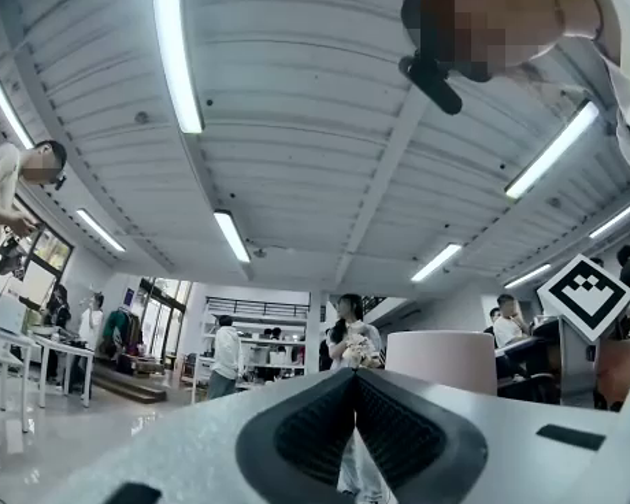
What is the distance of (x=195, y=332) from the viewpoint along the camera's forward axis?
175.16 inches

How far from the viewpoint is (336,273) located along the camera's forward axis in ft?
13.90

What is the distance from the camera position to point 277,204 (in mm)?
2732

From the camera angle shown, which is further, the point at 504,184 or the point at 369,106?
the point at 504,184

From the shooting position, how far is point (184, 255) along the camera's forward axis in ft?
12.81

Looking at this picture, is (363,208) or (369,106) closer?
(369,106)

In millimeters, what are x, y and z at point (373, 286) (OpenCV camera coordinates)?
(1301, 788, 4468)

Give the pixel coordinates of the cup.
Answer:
(444, 362)

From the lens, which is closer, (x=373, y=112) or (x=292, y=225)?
(x=373, y=112)

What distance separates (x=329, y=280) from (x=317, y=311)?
77.0 centimetres

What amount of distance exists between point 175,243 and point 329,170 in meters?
3.07

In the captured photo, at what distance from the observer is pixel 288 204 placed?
271.1 centimetres

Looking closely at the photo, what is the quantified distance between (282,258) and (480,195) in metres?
3.35

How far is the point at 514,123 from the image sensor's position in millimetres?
1282

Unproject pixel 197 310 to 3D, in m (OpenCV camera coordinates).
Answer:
(-2.863, 1.348, 4.697)

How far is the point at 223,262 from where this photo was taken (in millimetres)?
4045

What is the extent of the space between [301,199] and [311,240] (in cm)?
90.3

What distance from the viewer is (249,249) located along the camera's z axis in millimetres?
3609
